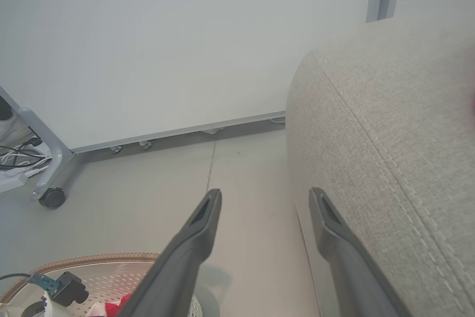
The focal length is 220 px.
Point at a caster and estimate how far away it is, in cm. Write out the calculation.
Location: (51, 197)
Edges: (46, 207), (61, 189)
Apparent size = √((61 - 46)² + (207 - 189)²) = 23 px
Actual size ≈ 6.6 cm
Distance from the camera = focal length · actual size / apparent size = 220 · 6.6 / 23 = 63.1 cm
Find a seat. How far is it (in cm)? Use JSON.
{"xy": [420, 167], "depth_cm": 11.6}
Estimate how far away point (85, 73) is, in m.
0.54
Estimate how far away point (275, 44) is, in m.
0.54
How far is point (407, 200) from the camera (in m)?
0.11
